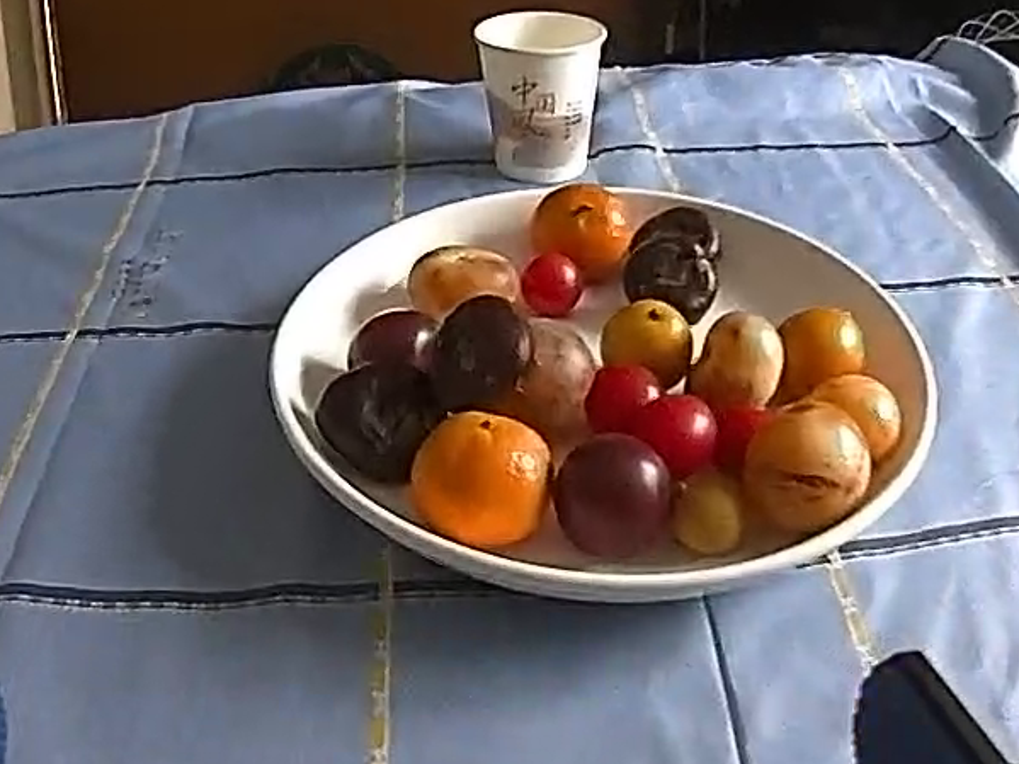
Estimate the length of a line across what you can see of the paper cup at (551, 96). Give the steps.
Real size ≈ 6.0 cm
Edge pixels: (487, 96), (594, 96)
Apparent size = 594 - 487 = 107 px
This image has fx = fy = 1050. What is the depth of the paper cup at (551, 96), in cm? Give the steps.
Depth = focal length · real size / apparent size = 1050 · 6.0 / 107 = 58.9 cm
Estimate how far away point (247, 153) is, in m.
0.64
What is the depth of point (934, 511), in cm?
36.5
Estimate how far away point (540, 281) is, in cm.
45.7
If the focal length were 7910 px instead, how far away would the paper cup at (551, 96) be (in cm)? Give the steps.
Depth = focal length · real size / apparent size = 7910 · 6.0 / 107 = 443.6 cm
